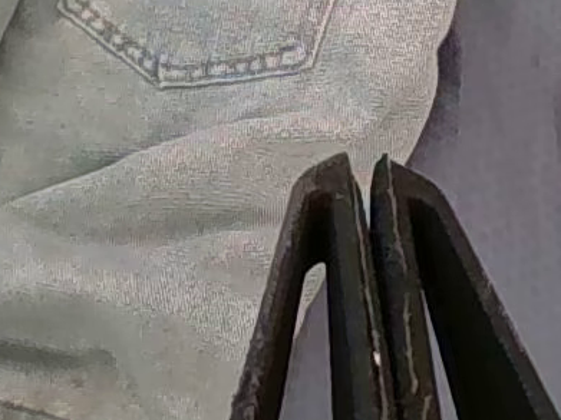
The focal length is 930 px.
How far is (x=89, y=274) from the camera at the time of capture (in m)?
0.340

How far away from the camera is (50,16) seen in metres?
0.433

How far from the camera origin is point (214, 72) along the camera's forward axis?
1.368 ft

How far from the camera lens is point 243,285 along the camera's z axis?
342 mm

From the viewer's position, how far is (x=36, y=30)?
42.9 centimetres

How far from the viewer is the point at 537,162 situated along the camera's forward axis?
428 millimetres

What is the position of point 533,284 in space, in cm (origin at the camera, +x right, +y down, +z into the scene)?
(11.0, 3.2, 40.3)

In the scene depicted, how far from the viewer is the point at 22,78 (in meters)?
0.423

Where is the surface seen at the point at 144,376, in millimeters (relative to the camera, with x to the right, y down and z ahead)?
(-52, 63, 349)

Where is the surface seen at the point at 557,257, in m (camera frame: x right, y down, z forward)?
(0.122, 0.021, 0.409)

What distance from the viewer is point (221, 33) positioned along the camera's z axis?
0.415 meters

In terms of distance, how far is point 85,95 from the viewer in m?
0.423
